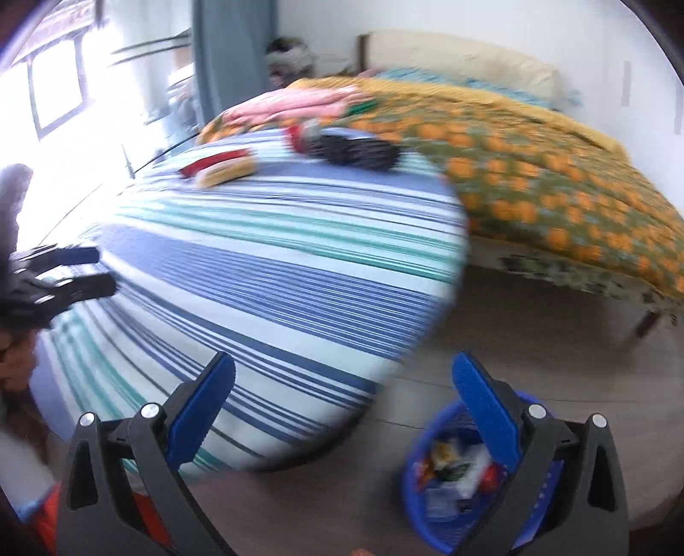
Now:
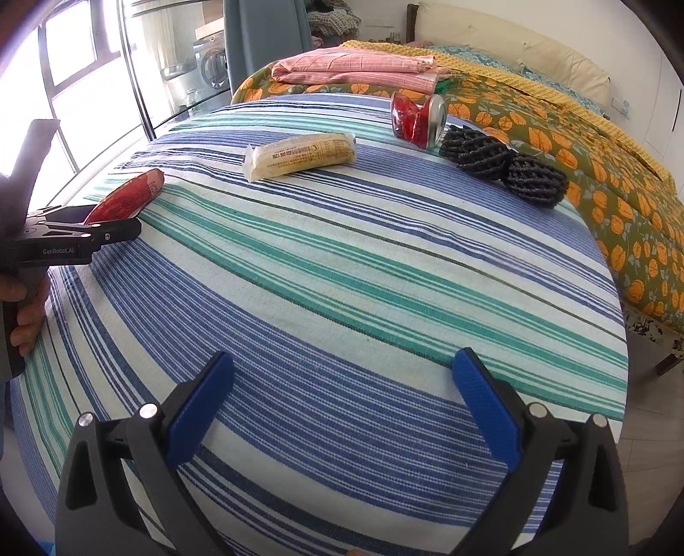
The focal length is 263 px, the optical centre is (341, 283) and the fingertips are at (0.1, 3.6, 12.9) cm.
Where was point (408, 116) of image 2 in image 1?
[295, 136]
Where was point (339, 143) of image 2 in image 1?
[248, 161]
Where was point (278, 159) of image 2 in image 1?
[211, 175]
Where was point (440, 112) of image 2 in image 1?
[315, 129]
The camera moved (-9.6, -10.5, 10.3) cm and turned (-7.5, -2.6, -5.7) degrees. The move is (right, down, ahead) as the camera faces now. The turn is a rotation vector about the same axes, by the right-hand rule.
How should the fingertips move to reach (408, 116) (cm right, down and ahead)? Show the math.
Same point in image 1: (295, 136)
Lens distortion: too large to triangulate
Estimated depth ≈ 20.2 cm
Right of the camera ≈ 6.2 cm
Down from the camera ≈ -15.5 cm
From the fingertips = (right, down, depth) − fingertips = (6.2, -15.5, 20.2) − (0.1, 3.6, 12.9) = (6.1, -19.1, 7.3) cm
Would the fingertips close on that exact spot? no
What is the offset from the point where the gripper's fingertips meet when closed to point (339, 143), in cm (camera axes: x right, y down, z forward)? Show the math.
Same point in image 1: (248, 161)
Lens distortion: too large to triangulate
Estimated depth ≈ 19.8 cm
Right of the camera ≈ -0.2 cm
Down from the camera ≈ -11.7 cm
From the fingertips = (right, down, depth) − fingertips = (-0.2, -11.7, 19.8) − (0.1, 3.6, 12.9) = (-0.3, -15.3, 6.9) cm
Would the fingertips close on that exact spot? no
